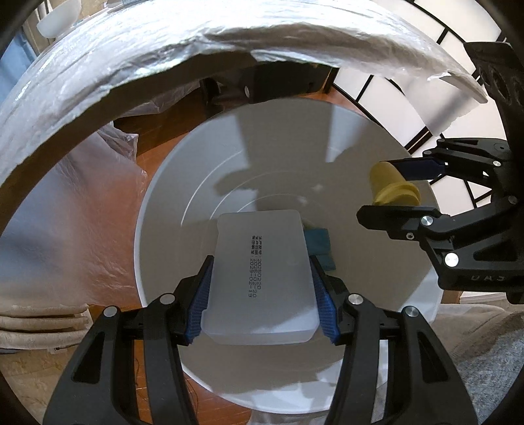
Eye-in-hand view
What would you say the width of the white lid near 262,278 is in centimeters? 4.9 centimeters
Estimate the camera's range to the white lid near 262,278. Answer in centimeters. 9.0 centimeters
